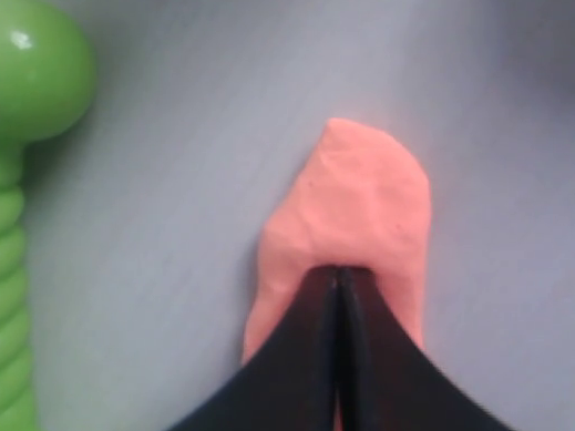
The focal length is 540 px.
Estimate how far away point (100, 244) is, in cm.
13.2
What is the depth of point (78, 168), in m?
0.131
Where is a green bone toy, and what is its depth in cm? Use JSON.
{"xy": [41, 69], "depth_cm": 10.5}
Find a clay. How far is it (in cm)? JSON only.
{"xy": [356, 209], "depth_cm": 11.5}
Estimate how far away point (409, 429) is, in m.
0.063
